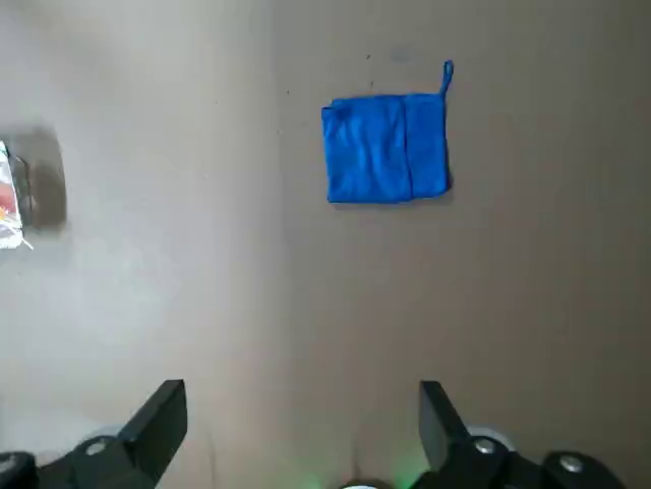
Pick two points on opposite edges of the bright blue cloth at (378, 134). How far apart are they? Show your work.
Physical span: about 17.1 cm
Opposite edges: (324, 138), (445, 130)
Apparent span = sqrt((445 - 324)^2 + (138 - 130)^2) = 121 px
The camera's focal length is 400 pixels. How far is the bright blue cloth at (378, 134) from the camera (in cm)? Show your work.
Depth = focal length * physical span / apparent span = 400 * 17.1 / 121 = 56.5 cm
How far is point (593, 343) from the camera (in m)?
0.602
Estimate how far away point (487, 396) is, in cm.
62.1
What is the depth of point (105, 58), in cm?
55.3
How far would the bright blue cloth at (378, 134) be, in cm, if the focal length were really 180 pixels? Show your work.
Depth = focal length * physical span / apparent span = 180 * 17.1 / 121 = 25.4 cm
